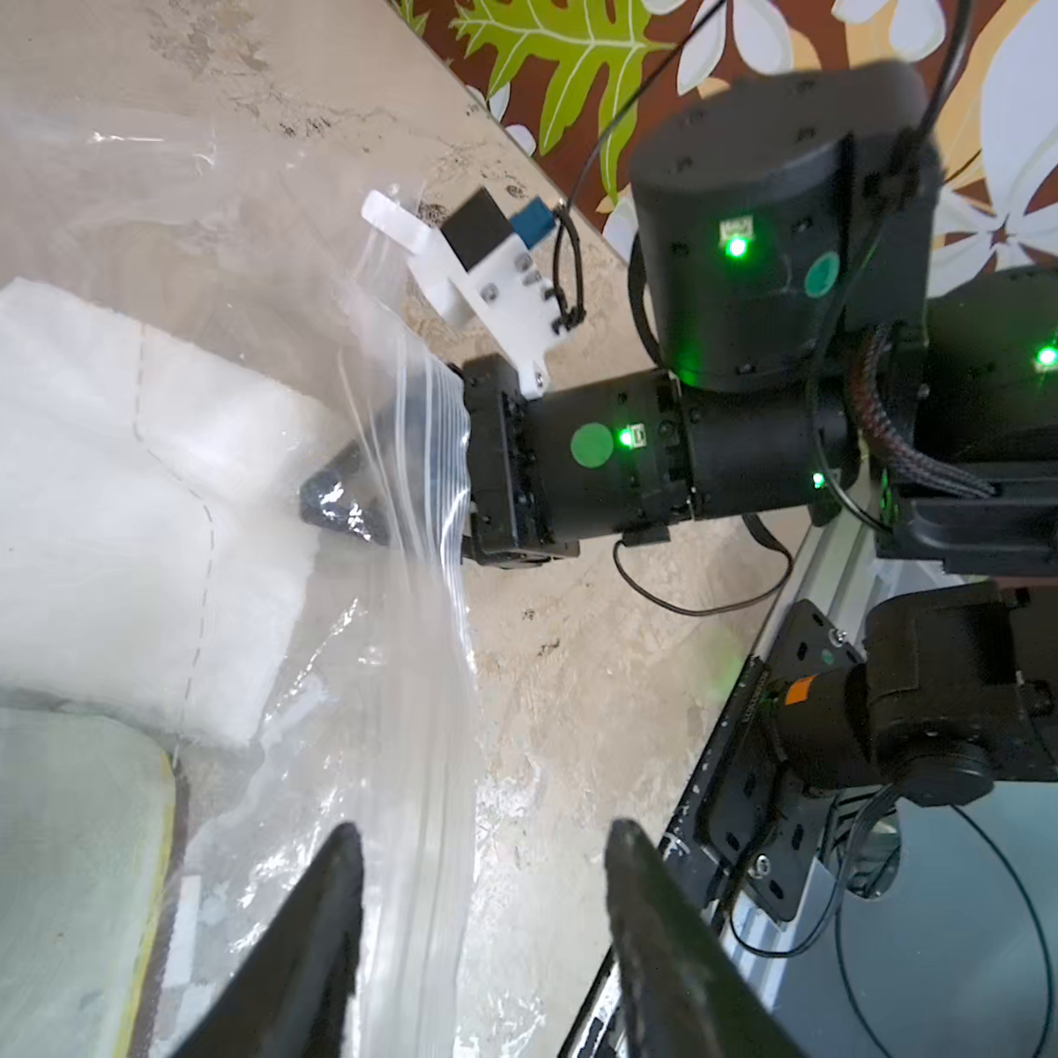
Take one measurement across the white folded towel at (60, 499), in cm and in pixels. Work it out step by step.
True size ≈ 15.8 cm
Edges: (4, 688), (117, 313)
Size in the image = sqrt((117 - 4)^2 + (688 - 313)^2) = 392 px
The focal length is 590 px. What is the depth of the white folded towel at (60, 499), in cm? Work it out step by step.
Depth = focal length * true size / size in the image = 590 * 15.8 / 392 = 23.8 cm
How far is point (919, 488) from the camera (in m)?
0.163
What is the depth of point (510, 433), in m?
0.208
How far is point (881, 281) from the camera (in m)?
0.147
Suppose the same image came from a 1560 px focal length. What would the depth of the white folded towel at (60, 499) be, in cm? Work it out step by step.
Depth = focal length * true size / size in the image = 1560 * 15.8 / 392 = 62.9 cm
